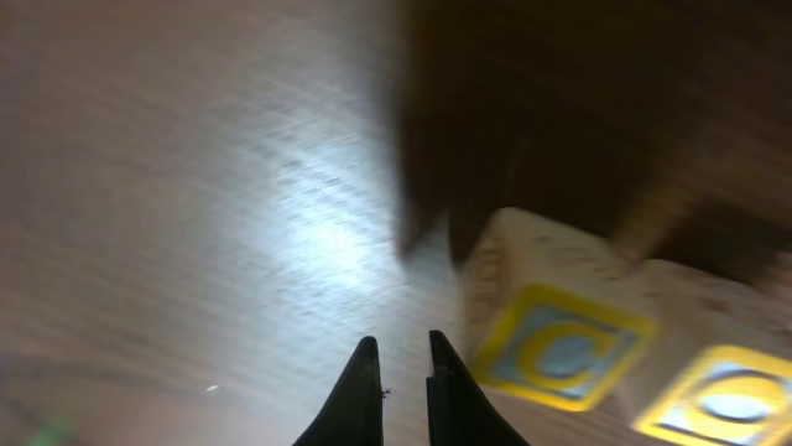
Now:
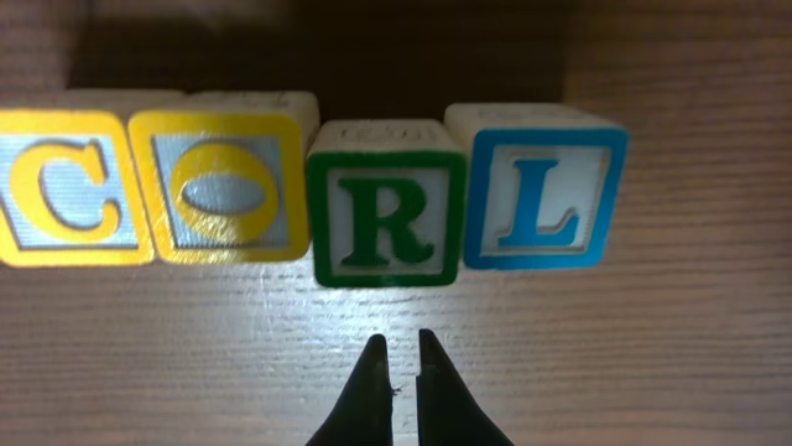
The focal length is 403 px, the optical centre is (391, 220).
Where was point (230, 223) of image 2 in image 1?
out of view
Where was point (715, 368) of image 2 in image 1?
out of view
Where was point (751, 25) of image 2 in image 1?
out of view
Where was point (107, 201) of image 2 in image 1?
out of view
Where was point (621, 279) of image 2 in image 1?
out of view
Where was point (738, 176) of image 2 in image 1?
out of view
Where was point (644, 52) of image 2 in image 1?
out of view
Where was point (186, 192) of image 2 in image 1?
out of view
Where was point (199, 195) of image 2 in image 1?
out of view
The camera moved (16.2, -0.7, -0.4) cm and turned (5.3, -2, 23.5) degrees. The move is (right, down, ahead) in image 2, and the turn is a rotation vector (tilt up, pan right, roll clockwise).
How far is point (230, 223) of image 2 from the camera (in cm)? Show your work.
Same point in image 1: out of view, so can't triangulate
Estimated depth ≈ 7.7 cm
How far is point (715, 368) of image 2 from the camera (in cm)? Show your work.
Same point in image 1: out of view, so can't triangulate
Estimated depth ≈ 14.1 cm
